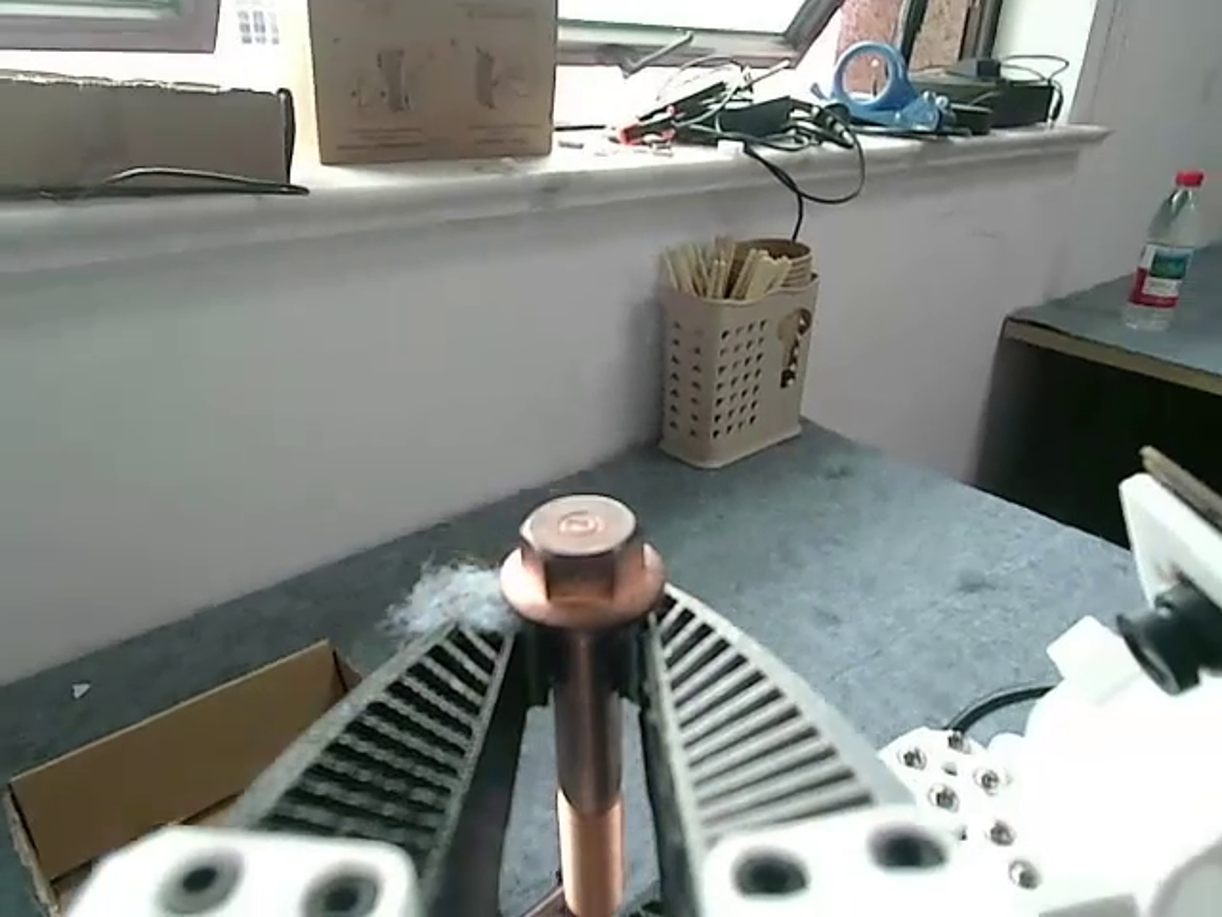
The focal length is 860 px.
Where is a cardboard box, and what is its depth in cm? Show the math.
Pixel: (422, 77)
Opposite edges: (302, 82), (554, 82)
Size in pixels = 554 − 302 = 252 px
Real size ≈ 18.2 cm
Depth = focal length × real size ÷ size in pixels = 860 × 18.2 ÷ 252 = 62.1 cm
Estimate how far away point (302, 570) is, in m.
0.608
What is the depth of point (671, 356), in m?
0.763
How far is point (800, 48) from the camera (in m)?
1.389
